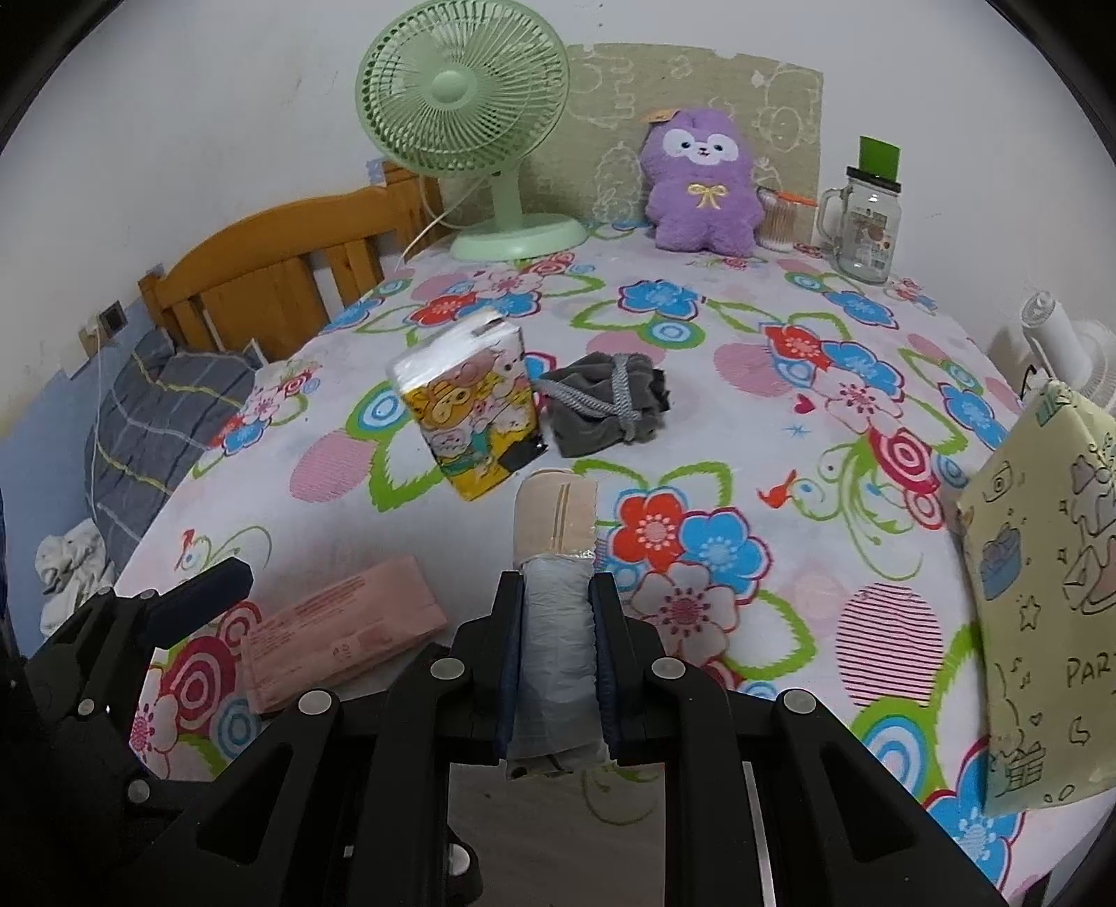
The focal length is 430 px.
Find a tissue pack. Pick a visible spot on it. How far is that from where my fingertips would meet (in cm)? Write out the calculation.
Where the fingertips would meet: at (557, 597), depth ≈ 12.9 cm
Tissue pack: at (471, 412), depth ≈ 16.3 cm
Ahead = object depth - fingertip depth = 16.3 - 12.9 = 3.4 cm
Right of the fingertips ≈ -3.3 cm
Down from the fingertips ≈ -6.2 cm
Distance = sqrt(ahead^2 + right^2 + down^2) = sqrt(3.4^2 + (-3.3)^2 + (-6.2)^2) = 7.8 cm
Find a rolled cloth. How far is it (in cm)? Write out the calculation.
Position in the image: (591, 409)
Edge pixels: (547, 413), (665, 386)
Span in the image = sqrt((665 - 547)^2 + (413 - 386)^2) = 121 px
Physical span ≈ 5.7 cm
Distance = focal length * physical span / span in the image = 430 * 5.7 / 121 = 20.3 cm
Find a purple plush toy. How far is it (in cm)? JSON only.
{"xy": [701, 191], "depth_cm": 37.7}
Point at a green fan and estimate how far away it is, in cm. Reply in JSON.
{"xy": [463, 125], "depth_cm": 29.6}
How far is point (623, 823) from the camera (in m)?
0.099
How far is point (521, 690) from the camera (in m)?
0.092
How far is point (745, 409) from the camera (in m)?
0.224
